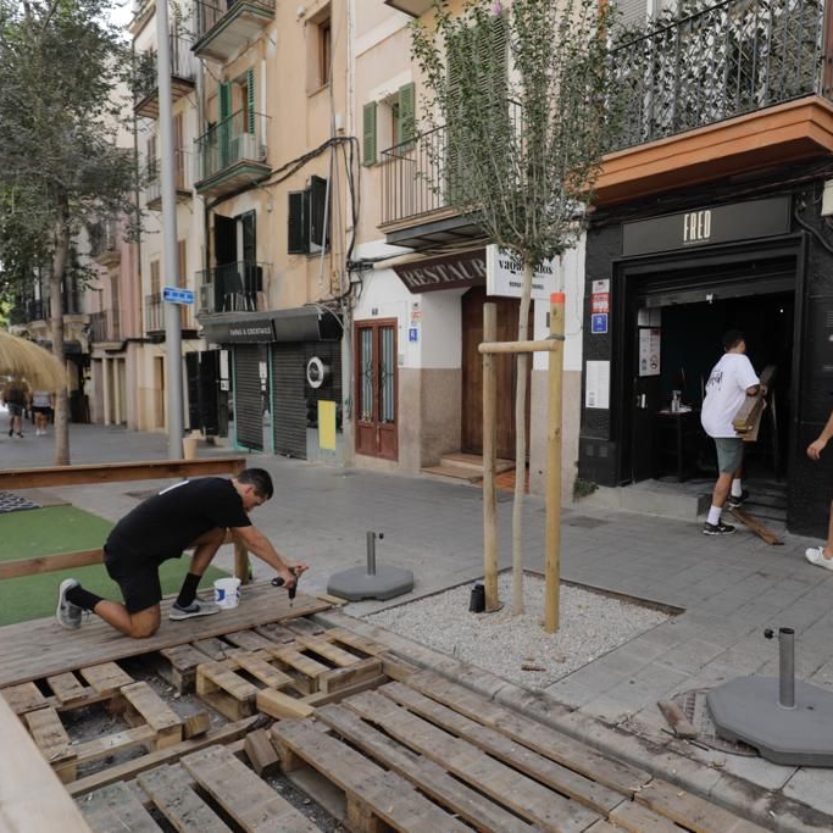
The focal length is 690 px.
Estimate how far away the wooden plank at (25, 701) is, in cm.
352.7
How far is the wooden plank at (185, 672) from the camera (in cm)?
403.9
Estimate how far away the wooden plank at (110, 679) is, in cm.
375.8
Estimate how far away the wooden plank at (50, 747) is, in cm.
315.4
